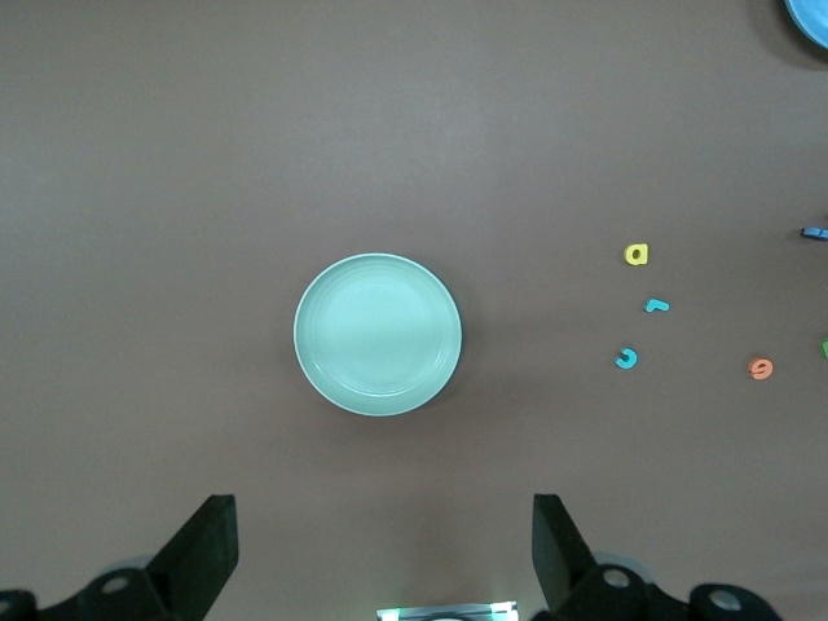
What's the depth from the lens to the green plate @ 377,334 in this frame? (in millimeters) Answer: The green plate @ 377,334 sits 612 mm from the camera.
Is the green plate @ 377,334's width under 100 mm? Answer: No.
